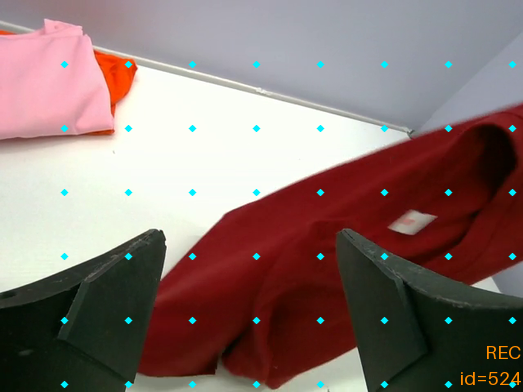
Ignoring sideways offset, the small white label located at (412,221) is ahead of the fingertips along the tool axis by 6.9 cm.
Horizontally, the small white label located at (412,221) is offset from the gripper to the right.
